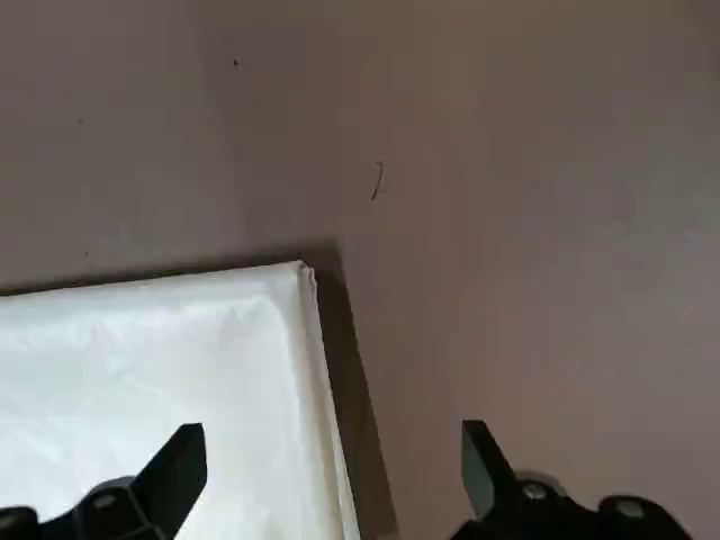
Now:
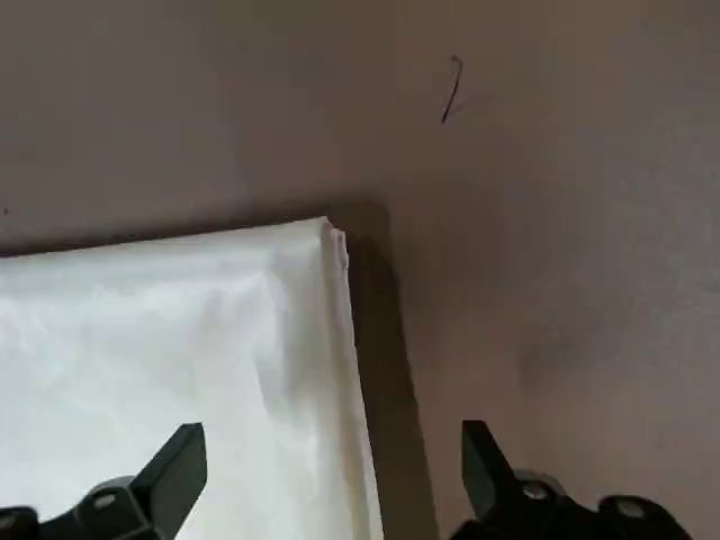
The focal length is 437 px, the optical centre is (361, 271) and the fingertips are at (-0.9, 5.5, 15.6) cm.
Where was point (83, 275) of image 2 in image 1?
[143, 297]
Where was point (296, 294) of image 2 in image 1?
[283, 311]
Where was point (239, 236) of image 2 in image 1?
[244, 272]
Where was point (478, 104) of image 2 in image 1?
[396, 190]
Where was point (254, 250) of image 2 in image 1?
[255, 281]
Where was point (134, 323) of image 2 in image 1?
[176, 331]
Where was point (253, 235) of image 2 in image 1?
[253, 272]
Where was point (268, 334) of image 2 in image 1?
[264, 342]
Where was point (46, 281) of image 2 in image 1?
[117, 302]
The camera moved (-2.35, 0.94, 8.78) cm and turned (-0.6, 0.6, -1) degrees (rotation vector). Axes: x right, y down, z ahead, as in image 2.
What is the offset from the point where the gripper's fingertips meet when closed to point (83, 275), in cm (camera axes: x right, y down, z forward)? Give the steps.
In image 1: (143, 297)
Lens distortion: small
Corrected for the turn = (143, 297) rotated by (0.6, -0.6, 1) degrees = (137, 289)
Shift in x = 137 - 83 = 54 px
Pixels from centre = 137 - 361 = -224 px
Depth = (focal length × move right - pixels from centre × move ahead) / shift = (437 × (-2.35) - (-224) × 8.78) / 54 = (-1026.95 - (-1966.72)) / 54 = 939.77 / 54 = 17.4 cm
Right of the camera = (x - centre x) × depth / focal length = (83 - 361) × 17.4 / 437 = -11.1 cm
Down from the camera = (y - centre y) × depth / focal length = (275 - 271) × 17.4 / 437 = 0.2 cm
From the fingertips = (right, down, depth) - fingertips = (-11.1, 0.2, 17.4) - (-0.9, 5.5, 15.6) = (-10.2, -5.3, 1.8) cm
Is that point where the fingertips would close? no
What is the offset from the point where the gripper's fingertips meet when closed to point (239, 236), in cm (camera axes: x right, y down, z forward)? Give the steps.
In image 1: (244, 272)
Lens distortion: small
Corrected for the turn = (244, 272) rotated by (0.6, -0.6, 1) degrees = (239, 265)
Shift in y = 265 - 236 = 29 px
Pixels from centre = 265 - 271 = -6 px
Depth = (focal length × move down - pixels from centre × move ahead) / shift = (437 × 0.94 - (-6) × 8.78) / 29 = (410.78 - (-52.68)) / 29 = 463.46 / 29 = 16.0 cm
Right of the camera = (x - centre x) × depth / focal length = (239 - 361) × 16.0 / 437 = -4.5 cm
Down from the camera = (y - centre y) × depth / focal length = (236 - 271) × 16.0 / 437 = -1.3 cm
From the fingertips = (right, down, depth) - fingertips = (-4.5, -1.3, 16.0) - (-0.9, 5.5, 15.6) = (-3.6, -6.8, 0.4) cm
Is that point where the fingertips would close? no
